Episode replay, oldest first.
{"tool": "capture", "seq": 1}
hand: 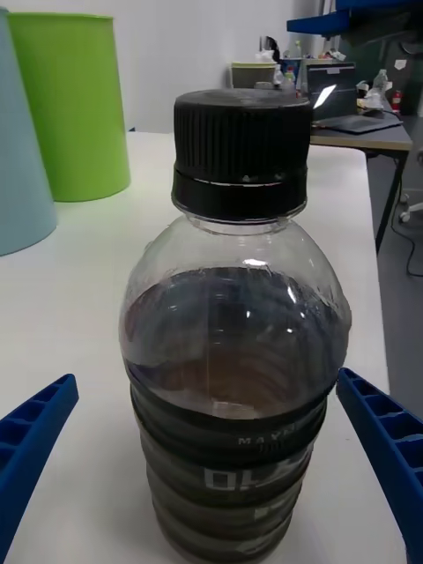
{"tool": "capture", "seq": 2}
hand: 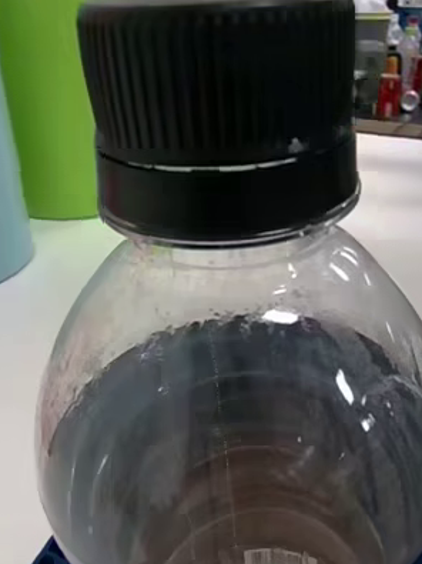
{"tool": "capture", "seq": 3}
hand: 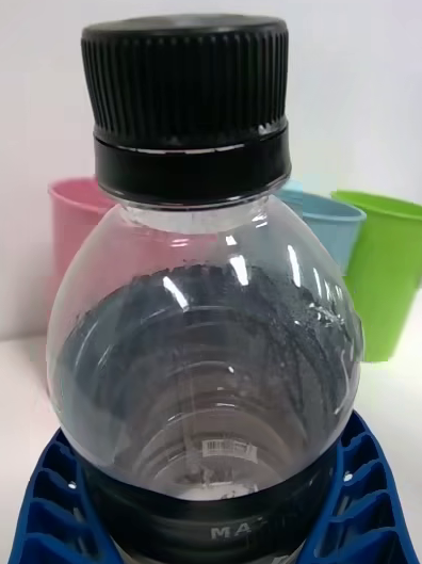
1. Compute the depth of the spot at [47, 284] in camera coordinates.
approx. 53.3 cm
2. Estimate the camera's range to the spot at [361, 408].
approx. 51.1 cm
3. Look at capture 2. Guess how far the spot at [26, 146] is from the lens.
approx. 50.8 cm
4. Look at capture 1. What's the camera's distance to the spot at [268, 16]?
approx. 198.1 cm
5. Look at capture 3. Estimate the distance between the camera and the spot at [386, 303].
approx. 57.9 cm
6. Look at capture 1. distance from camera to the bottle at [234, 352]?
approx. 8.2 cm
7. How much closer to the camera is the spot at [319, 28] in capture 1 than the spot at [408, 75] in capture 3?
21.8 cm
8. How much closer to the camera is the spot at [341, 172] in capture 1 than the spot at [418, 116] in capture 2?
98.1 cm
